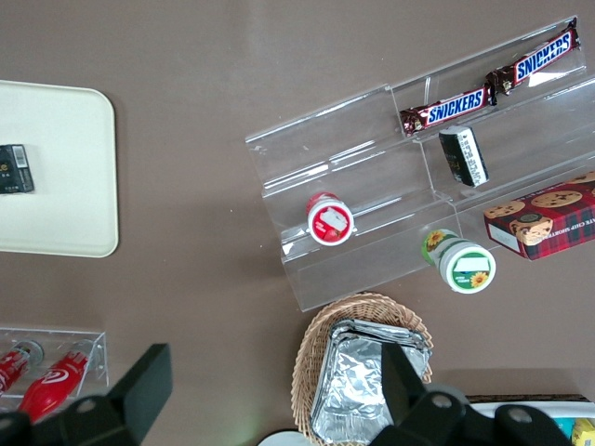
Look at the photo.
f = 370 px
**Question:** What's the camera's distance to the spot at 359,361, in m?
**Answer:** Around 0.561 m

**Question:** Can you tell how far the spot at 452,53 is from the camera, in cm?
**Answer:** Around 54.2 cm

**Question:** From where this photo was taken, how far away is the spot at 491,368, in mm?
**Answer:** Around 670 mm

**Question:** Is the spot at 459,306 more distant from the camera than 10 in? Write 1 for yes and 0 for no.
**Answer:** 1

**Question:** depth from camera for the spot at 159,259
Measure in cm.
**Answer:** Around 61.0 cm

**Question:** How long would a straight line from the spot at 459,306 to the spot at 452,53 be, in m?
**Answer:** Around 0.407 m

